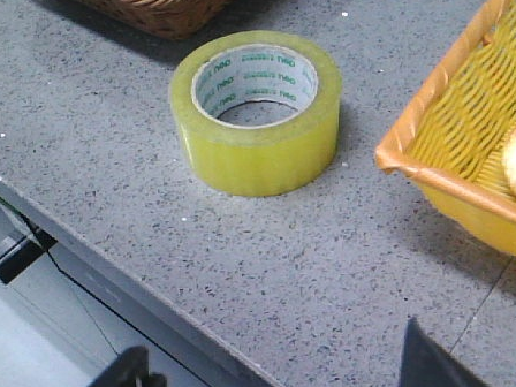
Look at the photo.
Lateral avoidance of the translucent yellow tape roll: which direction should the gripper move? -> right
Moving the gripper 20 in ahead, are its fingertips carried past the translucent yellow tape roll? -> yep
